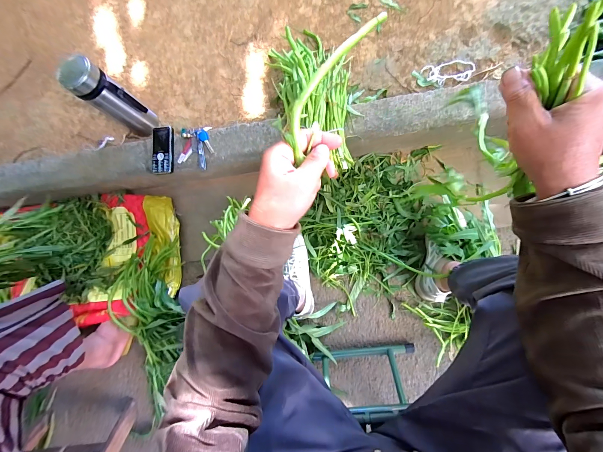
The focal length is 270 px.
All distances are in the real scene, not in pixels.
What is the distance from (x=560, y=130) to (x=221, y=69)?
0.84 metres

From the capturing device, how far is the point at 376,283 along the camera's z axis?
0.76m

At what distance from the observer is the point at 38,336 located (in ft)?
1.91

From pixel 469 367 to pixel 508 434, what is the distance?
7.1cm

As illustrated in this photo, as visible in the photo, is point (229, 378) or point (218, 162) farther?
point (218, 162)

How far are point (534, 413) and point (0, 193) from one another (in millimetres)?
1297

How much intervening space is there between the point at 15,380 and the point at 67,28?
1.07 metres

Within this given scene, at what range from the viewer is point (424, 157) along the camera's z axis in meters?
0.77

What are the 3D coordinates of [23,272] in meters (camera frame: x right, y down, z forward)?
(-0.809, 0.134, 0.791)

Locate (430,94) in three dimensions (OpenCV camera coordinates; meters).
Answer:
(0.304, -0.310, 0.642)

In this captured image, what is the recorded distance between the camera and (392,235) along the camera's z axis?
0.75 m

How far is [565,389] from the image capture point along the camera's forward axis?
23.9cm

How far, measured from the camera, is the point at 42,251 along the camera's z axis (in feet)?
2.69

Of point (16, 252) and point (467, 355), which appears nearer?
point (467, 355)

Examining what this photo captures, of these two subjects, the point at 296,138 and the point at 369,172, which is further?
the point at 369,172

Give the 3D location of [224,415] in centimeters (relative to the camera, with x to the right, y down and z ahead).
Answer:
(-7.3, 18.0, 25.9)

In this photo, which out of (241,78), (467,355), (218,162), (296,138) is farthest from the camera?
(241,78)

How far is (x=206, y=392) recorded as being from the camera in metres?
0.26

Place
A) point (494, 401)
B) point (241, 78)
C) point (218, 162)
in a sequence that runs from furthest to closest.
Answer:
point (241, 78)
point (218, 162)
point (494, 401)

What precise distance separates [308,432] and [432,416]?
16.7 centimetres

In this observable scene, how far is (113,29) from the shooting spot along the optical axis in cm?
88.3

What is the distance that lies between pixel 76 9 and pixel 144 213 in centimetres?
74.8

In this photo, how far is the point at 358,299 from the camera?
76.4 centimetres
